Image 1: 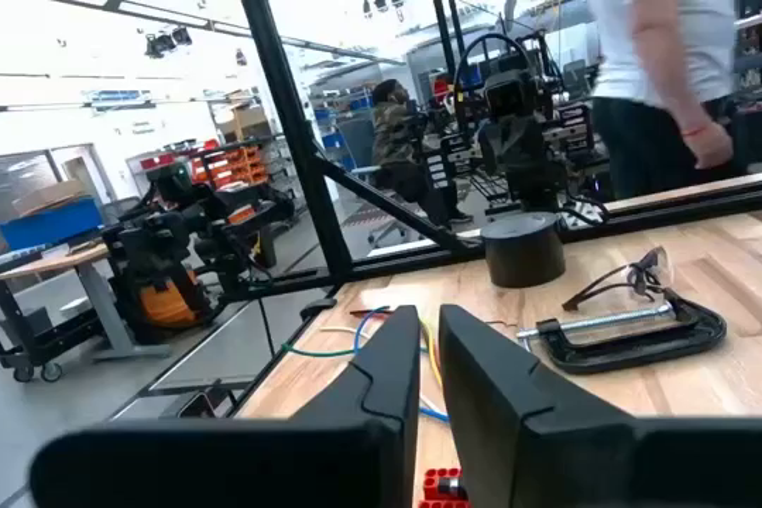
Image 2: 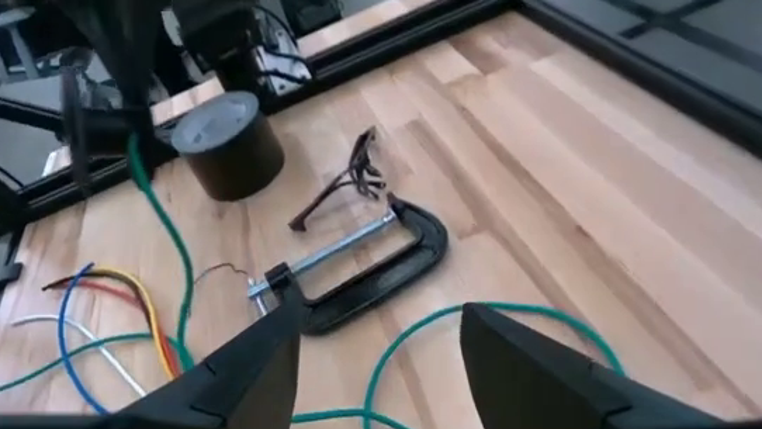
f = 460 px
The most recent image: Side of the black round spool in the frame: left.
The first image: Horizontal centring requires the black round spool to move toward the left.
